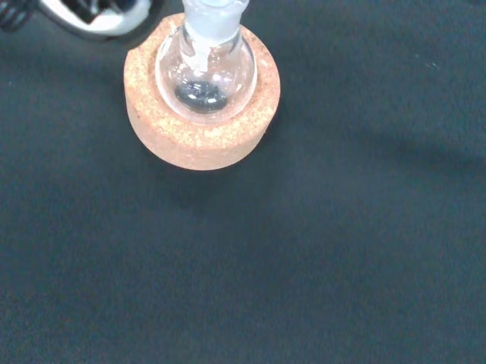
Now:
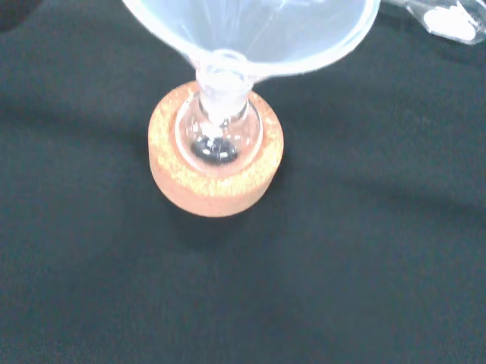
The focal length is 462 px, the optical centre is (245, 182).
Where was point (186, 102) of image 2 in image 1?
[168, 38]
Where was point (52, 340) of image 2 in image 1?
[19, 306]
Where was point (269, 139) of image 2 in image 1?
[264, 83]
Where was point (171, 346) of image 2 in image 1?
[153, 312]
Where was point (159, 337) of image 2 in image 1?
[140, 303]
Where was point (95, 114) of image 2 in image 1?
[63, 51]
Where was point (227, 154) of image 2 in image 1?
[216, 100]
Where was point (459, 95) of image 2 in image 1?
[472, 38]
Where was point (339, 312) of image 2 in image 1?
[336, 275]
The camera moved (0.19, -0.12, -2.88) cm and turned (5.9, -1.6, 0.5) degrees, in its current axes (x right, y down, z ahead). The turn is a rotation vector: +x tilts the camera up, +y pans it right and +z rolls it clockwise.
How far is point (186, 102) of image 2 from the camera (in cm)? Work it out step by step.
In image 1: (168, 38)
Lens distortion: small
Corrected for the turn = (168, 38) rotated by (-5.9, 1.6, -0.5) degrees = (182, 90)
Parallax in y = 90 - 102 = -12 px
Pixels from centre = 90 - 182 = -92 px
Depth = (focal length * move down - pixels from centre * move ahead) / parallax = (462 * (-0.12) - (-92) * (-2.88)) / (-12) = (-55.44 - 264.96) / (-12) = -320.4 / (-12) = 26.7 cm
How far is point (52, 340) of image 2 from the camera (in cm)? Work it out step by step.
In image 1: (19, 306)
Lens distortion: small
Corrected for the turn = (19, 306) rotated by (-5.9, 1.6, -0.5) degrees = (29, 359)
Parallax in x = 29 - 52 = -23 px
Pixels from centre = 29 - 245 = -216 px
Depth = (focal length * move right - pixels from centre * move ahead) / parallax = (462 * 0.19 - (-216) * (-2.88)) / (-23) = (87.78 - 622.08) / (-23) = -534.3 / (-23) = 23.2 cm
